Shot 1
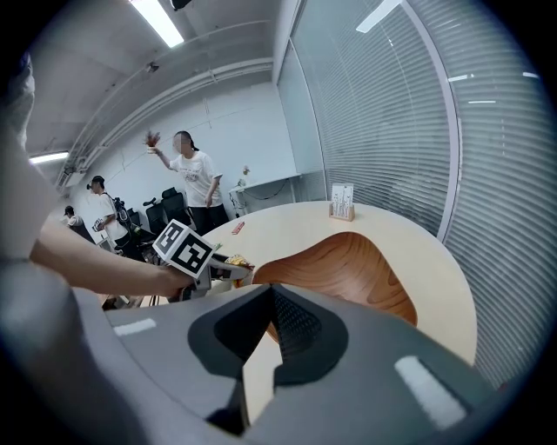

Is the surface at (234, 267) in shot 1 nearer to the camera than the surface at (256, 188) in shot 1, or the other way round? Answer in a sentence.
Comparing the surface at (256, 188) in shot 1 with the surface at (234, 267) in shot 1, the nearer to the camera is the surface at (234, 267) in shot 1.
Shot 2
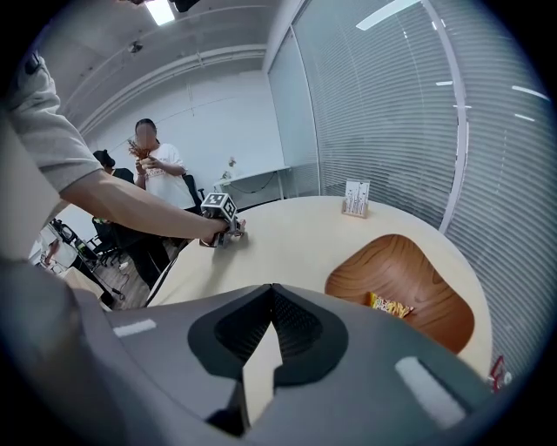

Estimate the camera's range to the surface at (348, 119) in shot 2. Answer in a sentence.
The image puts the surface at (348, 119) in shot 2 at a depth of 0.685 m.
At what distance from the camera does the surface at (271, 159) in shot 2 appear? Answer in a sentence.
The z-distance from the camera to the surface at (271, 159) in shot 2 is 2.086 m.
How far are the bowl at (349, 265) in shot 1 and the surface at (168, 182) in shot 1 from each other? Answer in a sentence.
distance from the bowl at (349, 265) in shot 1 to the surface at (168, 182) in shot 1 is roughly 3.211 m
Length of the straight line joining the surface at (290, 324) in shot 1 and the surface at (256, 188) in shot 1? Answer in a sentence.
The estimated distance from the surface at (256, 188) in shot 1 to the surface at (290, 324) in shot 1 is 2.298 m.
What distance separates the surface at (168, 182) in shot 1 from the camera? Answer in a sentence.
The z-distance from the camera to the surface at (168, 182) in shot 1 is 2.203 m.
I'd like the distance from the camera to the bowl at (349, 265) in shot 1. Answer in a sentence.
From where the picture was taken, the bowl at (349, 265) in shot 1 is about 0.251 m away.
